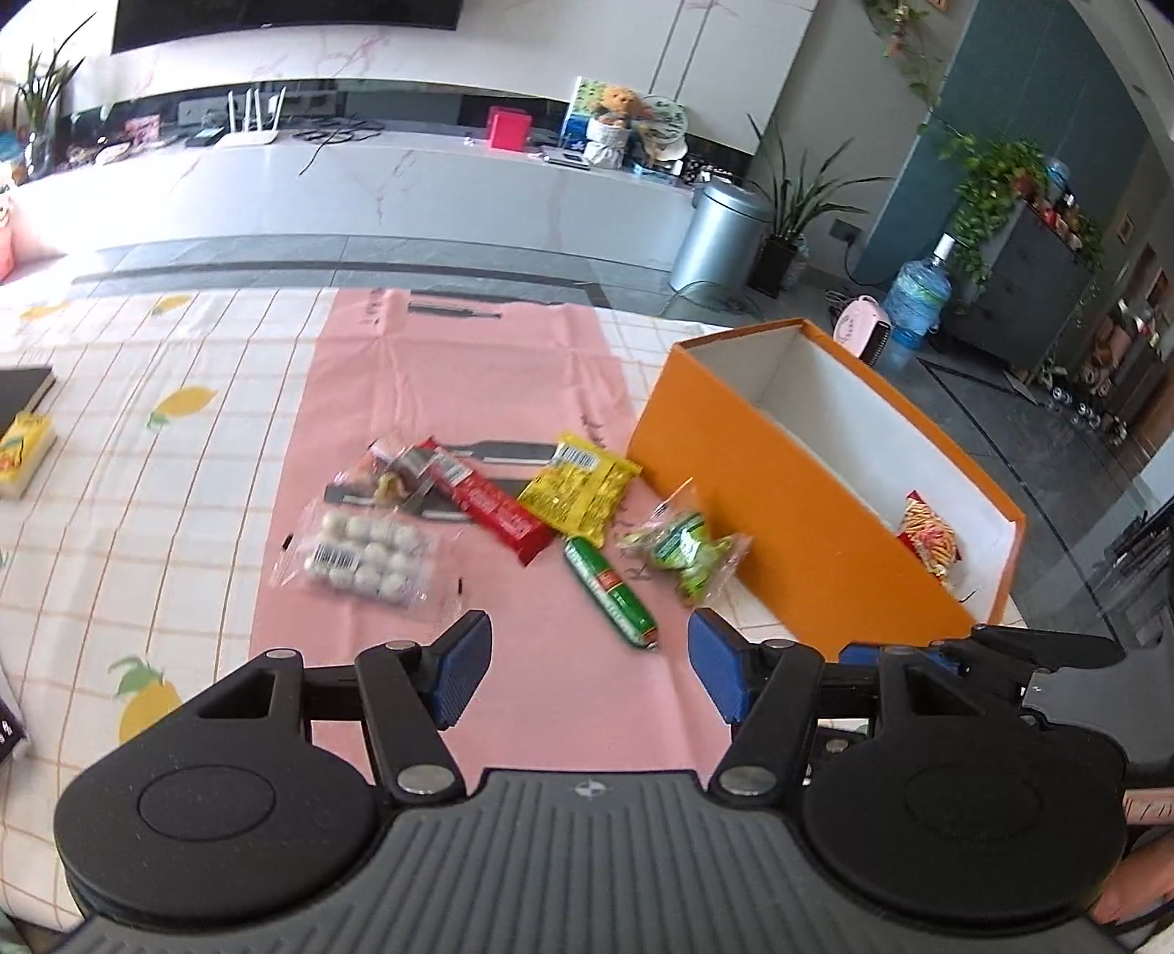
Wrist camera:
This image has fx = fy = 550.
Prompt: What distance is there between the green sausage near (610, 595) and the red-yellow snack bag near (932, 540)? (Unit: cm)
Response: 30

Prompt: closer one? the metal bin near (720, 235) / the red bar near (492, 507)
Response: red bar

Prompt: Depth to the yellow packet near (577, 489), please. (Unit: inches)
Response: 16

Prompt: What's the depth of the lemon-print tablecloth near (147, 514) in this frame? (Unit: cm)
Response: 29

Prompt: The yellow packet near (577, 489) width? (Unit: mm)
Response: 63

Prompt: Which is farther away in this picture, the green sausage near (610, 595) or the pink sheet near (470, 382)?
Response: pink sheet

